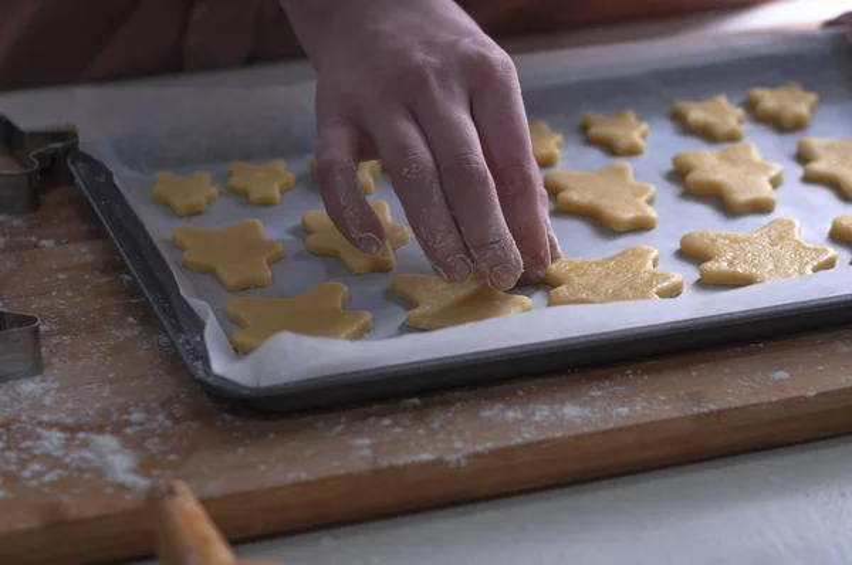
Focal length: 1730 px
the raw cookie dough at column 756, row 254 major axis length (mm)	62
